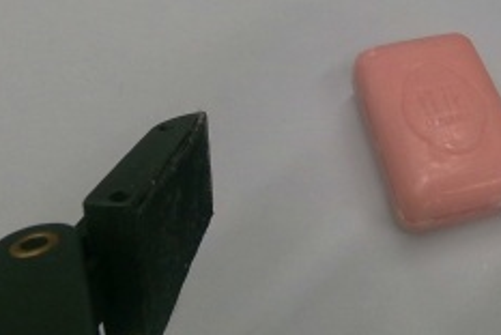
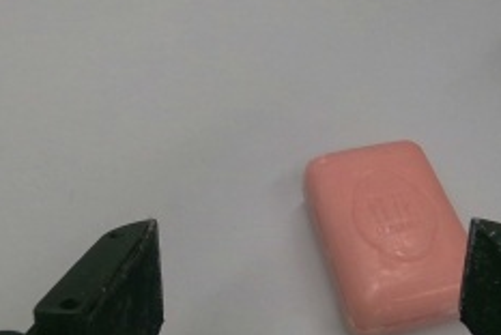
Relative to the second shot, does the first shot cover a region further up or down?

down

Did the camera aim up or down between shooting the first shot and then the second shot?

up

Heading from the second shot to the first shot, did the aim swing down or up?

down

